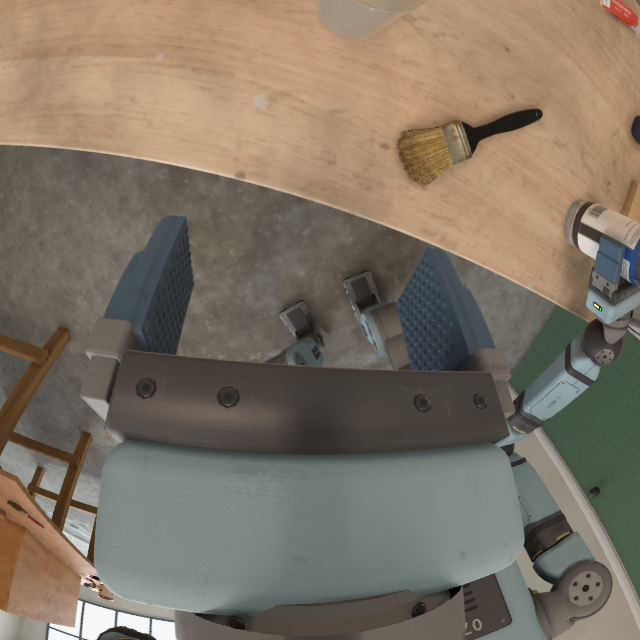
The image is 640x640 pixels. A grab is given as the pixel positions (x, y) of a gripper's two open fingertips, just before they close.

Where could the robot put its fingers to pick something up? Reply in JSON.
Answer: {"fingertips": [[474, 115], [482, 151]]}

